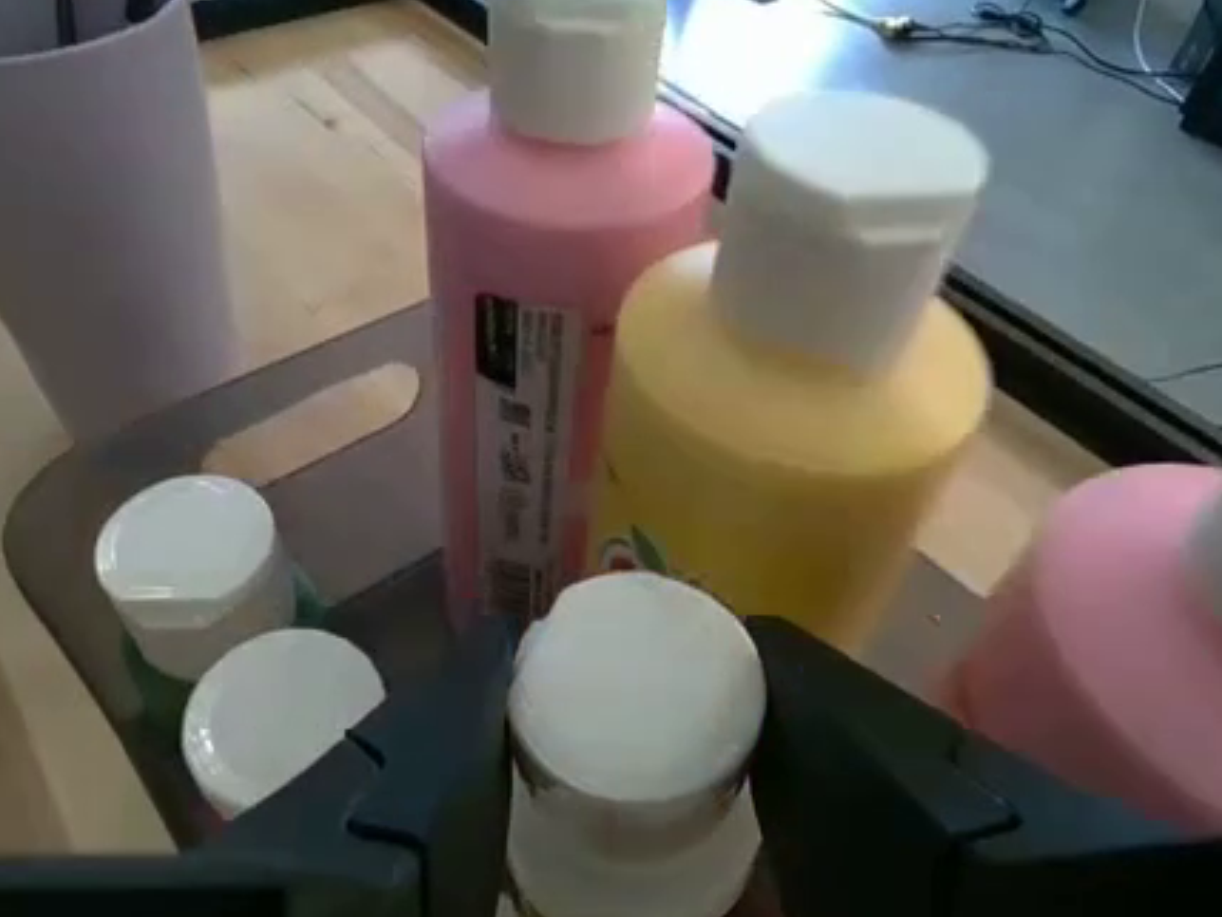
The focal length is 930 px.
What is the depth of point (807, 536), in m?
0.11
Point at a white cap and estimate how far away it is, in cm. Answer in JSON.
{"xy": [855, 166], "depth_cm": 9.7}
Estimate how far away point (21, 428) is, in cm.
29.5
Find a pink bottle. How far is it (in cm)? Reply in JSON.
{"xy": [565, 163], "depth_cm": 14.0}
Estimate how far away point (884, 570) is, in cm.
12.6
